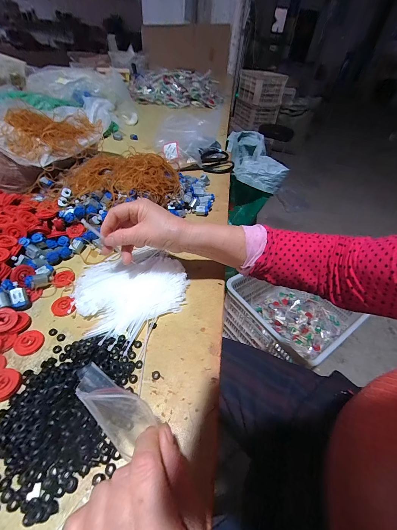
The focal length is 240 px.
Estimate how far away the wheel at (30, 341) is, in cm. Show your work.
Opposite edges: (13, 343), (43, 343)
Physical size across the view ≈ 3.9 cm
Size in pixels = 43 - 13 = 30 px
Distance = focal length * physical size / size in pixels = 240 * 3.9 / 30 = 31.2 cm
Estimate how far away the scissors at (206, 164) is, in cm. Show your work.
Opposite edges: (180, 168), (231, 171)
Physical size across the view ≈ 15.0 cm
Size in pixels = sqrt((231 - 180)^2 + (171 - 168)^2) = 51 px
Distance = focal length * physical size / size in pixels = 240 * 15.0 / 51 = 70.6 cm
